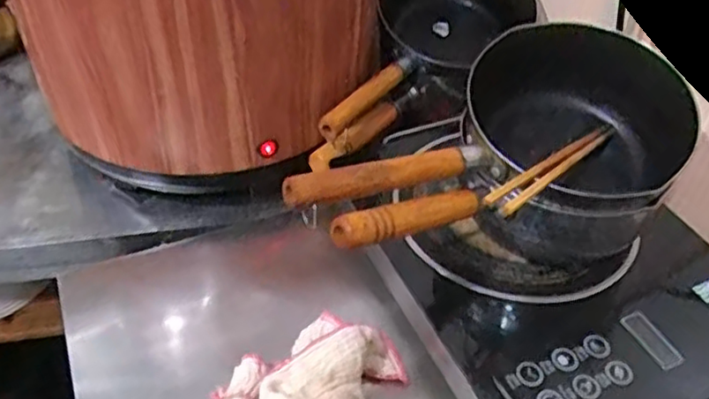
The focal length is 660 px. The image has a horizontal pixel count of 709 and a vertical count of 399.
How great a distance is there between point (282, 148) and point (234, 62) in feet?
0.40

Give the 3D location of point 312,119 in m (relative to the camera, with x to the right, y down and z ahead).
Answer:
(-0.043, -0.081, 0.677)

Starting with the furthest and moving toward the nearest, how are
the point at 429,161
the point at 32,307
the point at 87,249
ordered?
1. the point at 32,307
2. the point at 87,249
3. the point at 429,161

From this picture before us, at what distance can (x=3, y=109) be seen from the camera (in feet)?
2.72

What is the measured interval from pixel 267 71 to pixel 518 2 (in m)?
0.37

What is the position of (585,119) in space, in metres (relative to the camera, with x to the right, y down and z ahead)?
(0.221, -0.077, 0.637)

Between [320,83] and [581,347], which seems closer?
[581,347]

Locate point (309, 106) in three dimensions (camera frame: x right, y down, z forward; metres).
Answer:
(-0.046, -0.094, 0.667)

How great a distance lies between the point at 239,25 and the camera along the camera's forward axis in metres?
0.57

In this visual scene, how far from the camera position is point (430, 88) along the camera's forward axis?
77.2cm

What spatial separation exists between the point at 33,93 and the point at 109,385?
1.485 feet

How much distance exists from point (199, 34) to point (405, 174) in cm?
22.6

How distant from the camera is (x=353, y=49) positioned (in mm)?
687

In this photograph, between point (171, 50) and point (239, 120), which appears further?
point (239, 120)

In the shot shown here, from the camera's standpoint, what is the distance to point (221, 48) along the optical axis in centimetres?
57.3

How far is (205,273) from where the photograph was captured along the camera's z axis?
64.6 cm

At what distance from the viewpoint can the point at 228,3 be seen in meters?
0.56

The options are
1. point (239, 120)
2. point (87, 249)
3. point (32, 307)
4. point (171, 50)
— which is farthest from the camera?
point (32, 307)

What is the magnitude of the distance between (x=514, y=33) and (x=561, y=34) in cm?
4.4

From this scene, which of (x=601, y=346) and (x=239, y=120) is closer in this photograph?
(x=601, y=346)

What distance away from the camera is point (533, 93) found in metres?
0.62

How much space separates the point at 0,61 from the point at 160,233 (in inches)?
14.40

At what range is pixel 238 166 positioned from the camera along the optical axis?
2.211 ft
